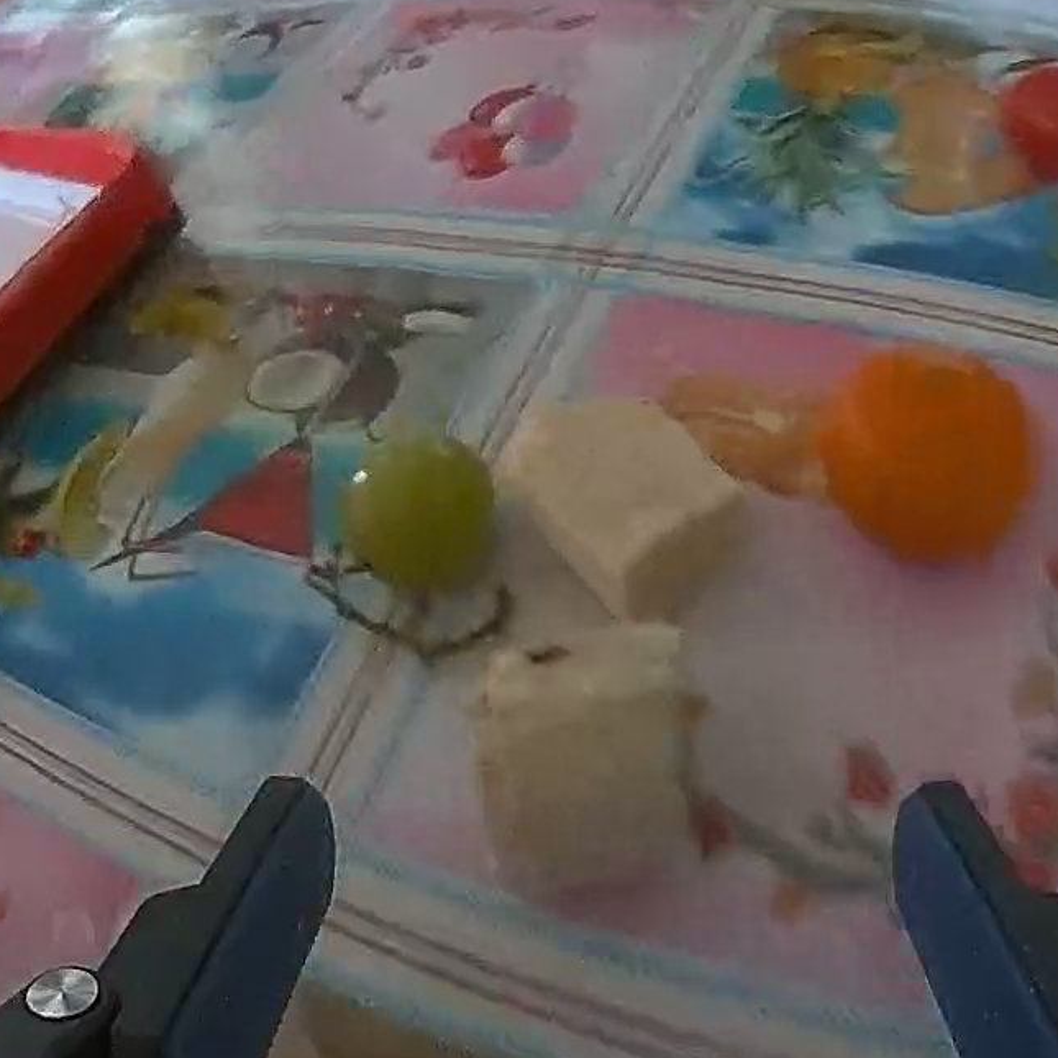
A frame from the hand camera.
The breadth of the green fruit at pixel (424, 489) is about 2.6 centimetres.
The breadth of the beige chunk at pixel (614, 481) is about 3.7 centimetres.
